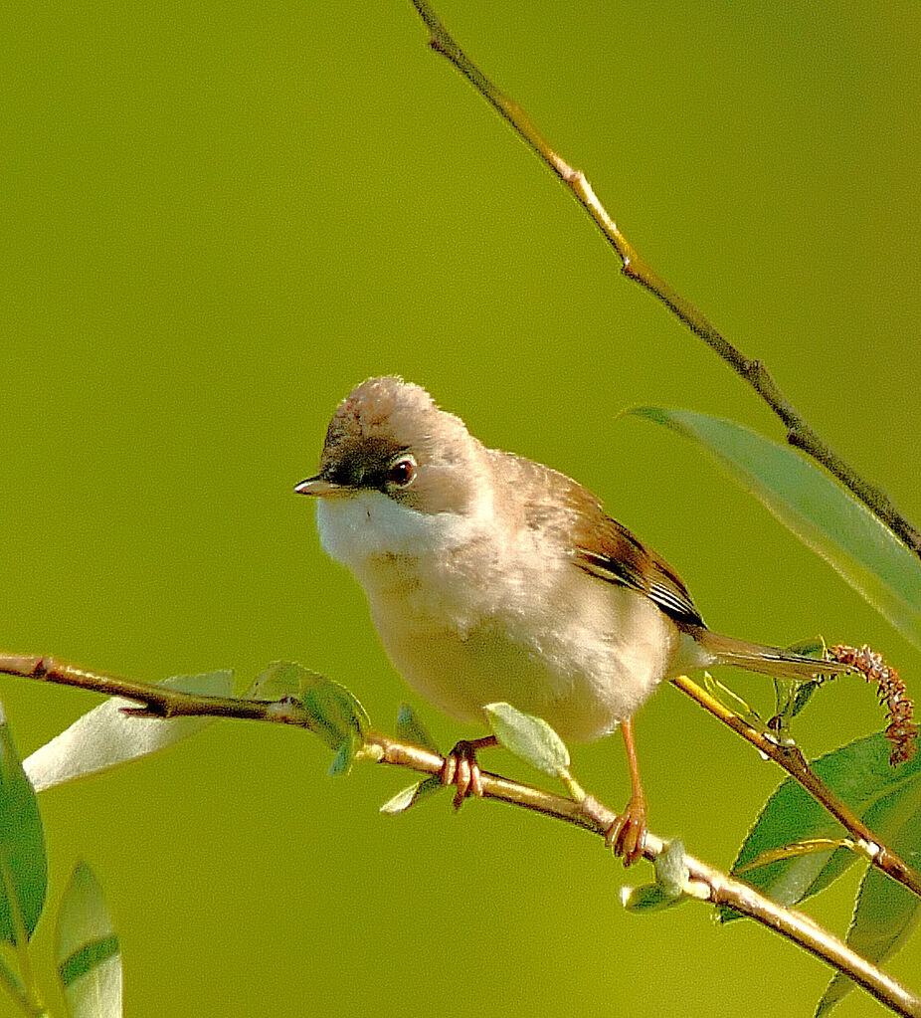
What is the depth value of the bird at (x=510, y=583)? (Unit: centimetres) 44.7 cm
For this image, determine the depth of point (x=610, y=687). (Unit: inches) 17.8 in
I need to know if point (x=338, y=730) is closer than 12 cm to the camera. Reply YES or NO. NO
